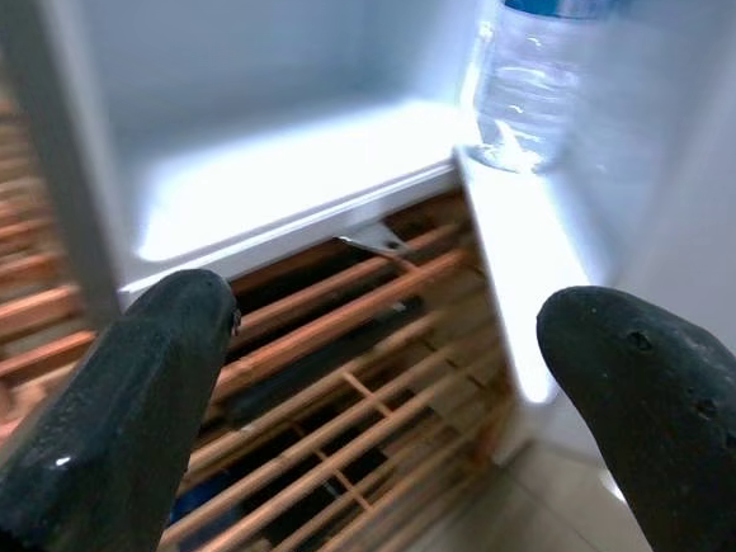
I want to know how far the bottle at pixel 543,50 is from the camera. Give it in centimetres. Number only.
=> 30.5
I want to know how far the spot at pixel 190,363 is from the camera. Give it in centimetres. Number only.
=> 7.7
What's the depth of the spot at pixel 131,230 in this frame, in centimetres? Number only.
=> 27.6
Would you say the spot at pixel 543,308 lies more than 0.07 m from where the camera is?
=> Yes
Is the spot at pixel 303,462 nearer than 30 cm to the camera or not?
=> No
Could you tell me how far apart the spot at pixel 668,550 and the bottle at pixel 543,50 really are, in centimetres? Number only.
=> 29.6
